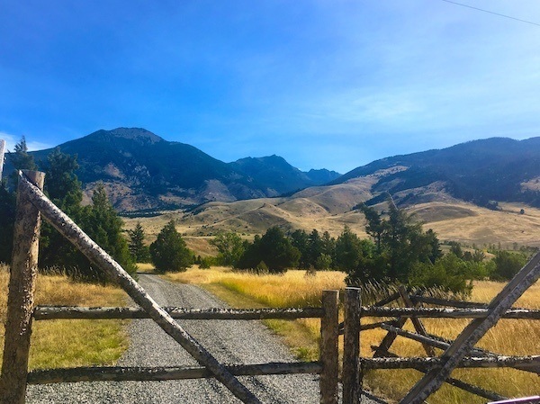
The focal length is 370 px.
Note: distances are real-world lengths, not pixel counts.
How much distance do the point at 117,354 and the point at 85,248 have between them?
19.6 ft

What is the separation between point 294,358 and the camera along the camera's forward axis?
834 centimetres

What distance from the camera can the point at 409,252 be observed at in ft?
61.0

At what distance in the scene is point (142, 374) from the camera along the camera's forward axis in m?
3.27

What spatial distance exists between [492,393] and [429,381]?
1.37 meters

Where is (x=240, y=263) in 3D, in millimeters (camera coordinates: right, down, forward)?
(-3095, 6475, 39469)

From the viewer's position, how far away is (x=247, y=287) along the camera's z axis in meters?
20.4

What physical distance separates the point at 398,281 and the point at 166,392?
42.8ft

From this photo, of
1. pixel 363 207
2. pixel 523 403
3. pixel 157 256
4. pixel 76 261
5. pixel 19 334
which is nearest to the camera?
pixel 523 403

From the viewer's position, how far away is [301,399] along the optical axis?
19.8 feet

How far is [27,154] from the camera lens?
41.3m

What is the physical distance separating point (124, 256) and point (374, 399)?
21.9m

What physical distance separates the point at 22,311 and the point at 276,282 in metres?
18.4

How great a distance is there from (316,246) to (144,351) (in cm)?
3899

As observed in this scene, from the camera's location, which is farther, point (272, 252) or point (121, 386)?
point (272, 252)

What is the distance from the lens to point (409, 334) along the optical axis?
5.64 meters

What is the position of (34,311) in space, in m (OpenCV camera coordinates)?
(-2.07, 0.96, 3.27)

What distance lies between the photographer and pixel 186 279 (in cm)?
3206

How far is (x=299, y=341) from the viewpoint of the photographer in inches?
380

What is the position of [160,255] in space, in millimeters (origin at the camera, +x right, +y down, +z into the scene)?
(-13337, 6586, 45500)

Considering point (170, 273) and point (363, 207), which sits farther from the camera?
point (363, 207)

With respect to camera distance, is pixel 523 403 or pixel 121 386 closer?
pixel 523 403

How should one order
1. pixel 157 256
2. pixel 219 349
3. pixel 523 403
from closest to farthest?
pixel 523 403 < pixel 219 349 < pixel 157 256
